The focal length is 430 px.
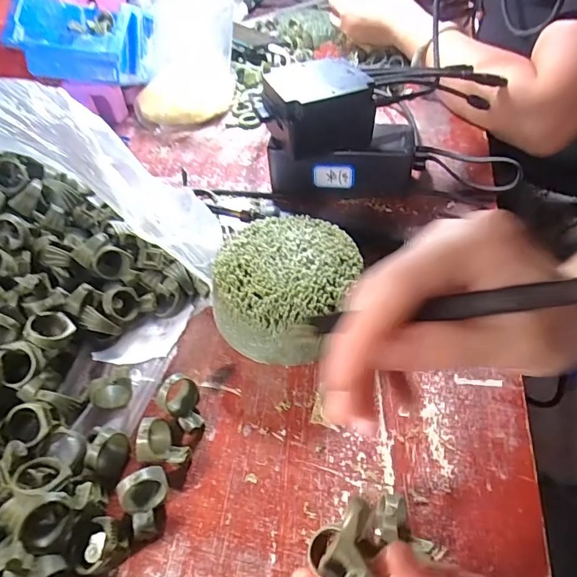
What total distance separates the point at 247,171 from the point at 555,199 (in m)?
0.47

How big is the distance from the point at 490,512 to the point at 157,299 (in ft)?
0.81

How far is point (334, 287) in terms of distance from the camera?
0.27 m

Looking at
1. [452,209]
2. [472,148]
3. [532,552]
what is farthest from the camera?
[472,148]

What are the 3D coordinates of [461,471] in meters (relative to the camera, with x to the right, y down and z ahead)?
(0.095, 0.100, 0.234)

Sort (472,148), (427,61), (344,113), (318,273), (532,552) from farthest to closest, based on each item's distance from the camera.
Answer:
(427,61), (472,148), (344,113), (318,273), (532,552)

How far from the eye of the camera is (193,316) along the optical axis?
1.057 ft

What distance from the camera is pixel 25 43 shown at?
0.44 metres

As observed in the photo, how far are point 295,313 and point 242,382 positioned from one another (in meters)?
0.06

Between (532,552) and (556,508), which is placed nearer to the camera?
(532,552)

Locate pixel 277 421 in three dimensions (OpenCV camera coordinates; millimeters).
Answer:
(-7, 81, 261)

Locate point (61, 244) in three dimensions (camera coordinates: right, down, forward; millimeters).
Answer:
(-170, -33, 320)

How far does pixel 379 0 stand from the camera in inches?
22.22

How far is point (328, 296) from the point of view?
10.59 inches

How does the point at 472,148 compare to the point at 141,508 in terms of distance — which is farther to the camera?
the point at 472,148

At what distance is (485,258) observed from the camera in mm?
151

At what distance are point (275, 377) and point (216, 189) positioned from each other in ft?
0.72

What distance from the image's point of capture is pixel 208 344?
0.998ft

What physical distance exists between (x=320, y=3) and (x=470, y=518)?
0.78 metres

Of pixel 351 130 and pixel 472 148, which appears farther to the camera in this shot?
pixel 472 148

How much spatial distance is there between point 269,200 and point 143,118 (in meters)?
0.23

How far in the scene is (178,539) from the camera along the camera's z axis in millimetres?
222

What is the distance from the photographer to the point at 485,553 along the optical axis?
207mm
